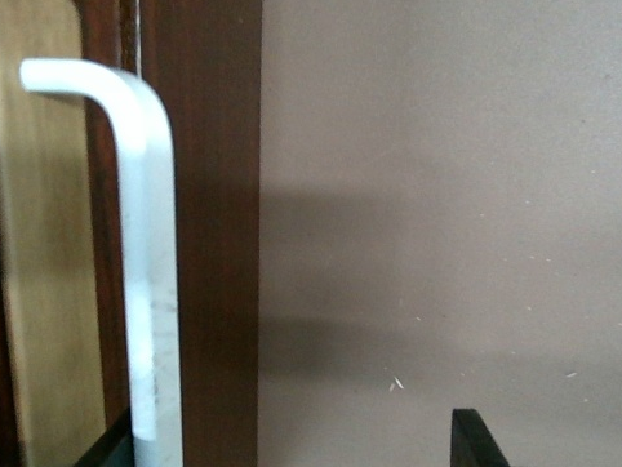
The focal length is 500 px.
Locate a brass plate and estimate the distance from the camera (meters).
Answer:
(41,254), 0.137 meters

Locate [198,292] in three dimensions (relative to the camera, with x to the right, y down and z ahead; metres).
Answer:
(-0.045, 0.024, 0.203)

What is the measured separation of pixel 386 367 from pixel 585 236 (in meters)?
0.121

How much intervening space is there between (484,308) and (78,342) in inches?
7.31

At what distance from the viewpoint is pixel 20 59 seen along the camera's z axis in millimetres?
128

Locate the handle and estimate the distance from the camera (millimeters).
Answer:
(151,293), 123 millimeters

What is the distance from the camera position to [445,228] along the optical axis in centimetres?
24.8

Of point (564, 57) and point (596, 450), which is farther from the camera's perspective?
point (596, 450)

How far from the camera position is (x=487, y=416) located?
25.7cm

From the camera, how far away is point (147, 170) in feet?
0.394

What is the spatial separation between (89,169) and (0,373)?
5.9 cm

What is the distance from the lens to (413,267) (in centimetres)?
25.7

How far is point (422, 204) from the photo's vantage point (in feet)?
0.821

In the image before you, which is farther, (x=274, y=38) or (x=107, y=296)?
(x=274, y=38)

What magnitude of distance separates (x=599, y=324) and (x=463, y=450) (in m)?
0.140

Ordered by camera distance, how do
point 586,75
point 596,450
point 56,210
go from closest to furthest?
point 56,210
point 586,75
point 596,450

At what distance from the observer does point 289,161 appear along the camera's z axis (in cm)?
26.8

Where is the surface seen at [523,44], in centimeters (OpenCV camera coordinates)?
(9.7, -8.7, 22.5)

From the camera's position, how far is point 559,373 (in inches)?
9.53
